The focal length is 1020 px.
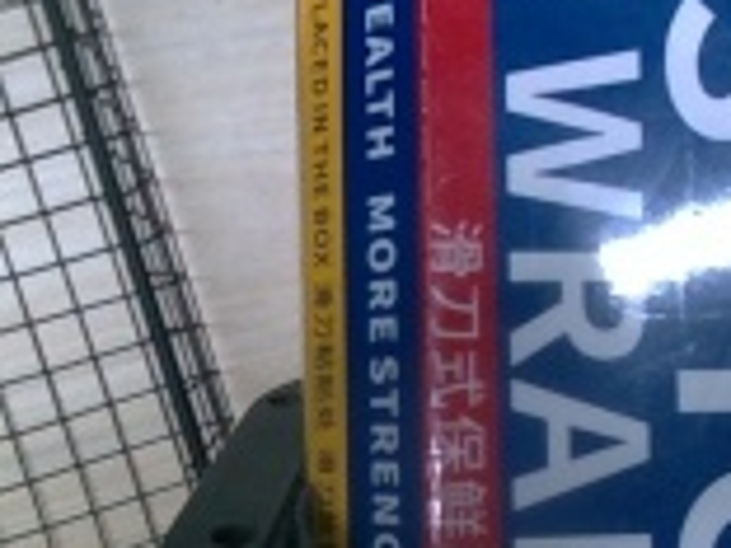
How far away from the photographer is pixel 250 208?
0.909 feet

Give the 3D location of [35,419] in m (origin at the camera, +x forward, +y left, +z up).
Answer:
(0.277, 0.086, -0.039)

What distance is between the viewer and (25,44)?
277mm

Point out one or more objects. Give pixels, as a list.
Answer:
- box (653, 245)

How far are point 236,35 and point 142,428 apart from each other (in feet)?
0.35

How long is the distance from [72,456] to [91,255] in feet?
0.17

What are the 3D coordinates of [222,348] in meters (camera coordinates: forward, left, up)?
(0.277, 0.037, -0.021)

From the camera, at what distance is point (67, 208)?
0.911 feet

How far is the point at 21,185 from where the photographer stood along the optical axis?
277 millimetres

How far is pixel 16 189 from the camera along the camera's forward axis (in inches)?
10.92

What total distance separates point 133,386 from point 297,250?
0.06 m

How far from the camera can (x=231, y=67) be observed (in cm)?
27.7

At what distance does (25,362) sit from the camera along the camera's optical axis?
27.7 centimetres

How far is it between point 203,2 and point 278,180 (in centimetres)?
4.8

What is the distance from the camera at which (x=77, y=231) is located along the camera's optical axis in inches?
10.93
